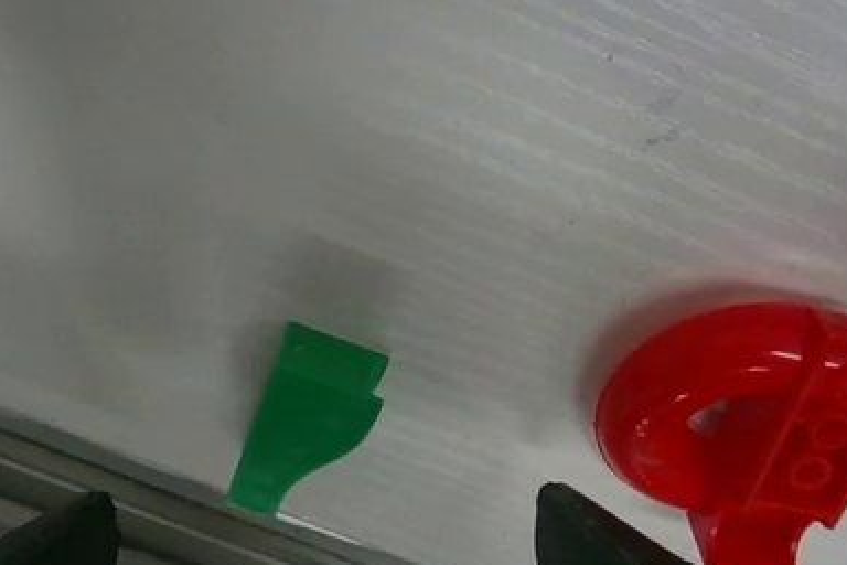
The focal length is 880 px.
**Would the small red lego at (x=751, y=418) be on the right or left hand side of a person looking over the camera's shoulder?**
Right

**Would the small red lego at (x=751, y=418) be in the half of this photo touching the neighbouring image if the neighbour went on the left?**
No

